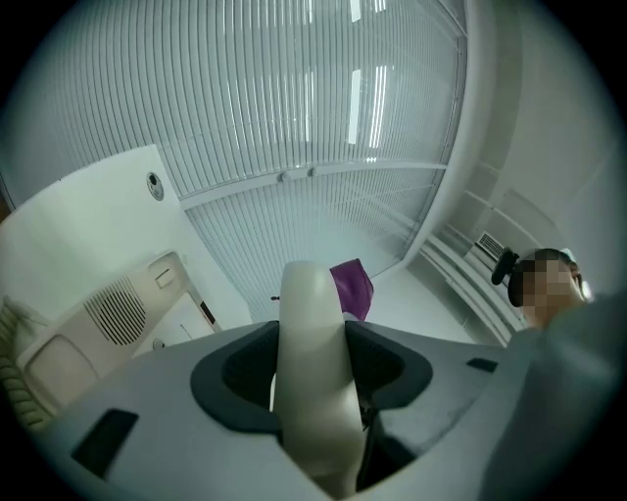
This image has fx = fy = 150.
**How far does the camera sit from the cream handset @ column 308, row 307?
1: 9.9 cm
2: 4.5 cm
3: 21.4 cm**
1: 9.9 cm

**How do the spot at column 226, row 138 and the spot at column 344, row 164 compare, which is closer to the camera?
1: the spot at column 226, row 138
2: the spot at column 344, row 164**
1: the spot at column 226, row 138

**Distance between the spot at column 407, row 144 and the cream handset @ column 308, row 307 please
1: 87.7 cm
2: 164.0 cm**
1: 87.7 cm

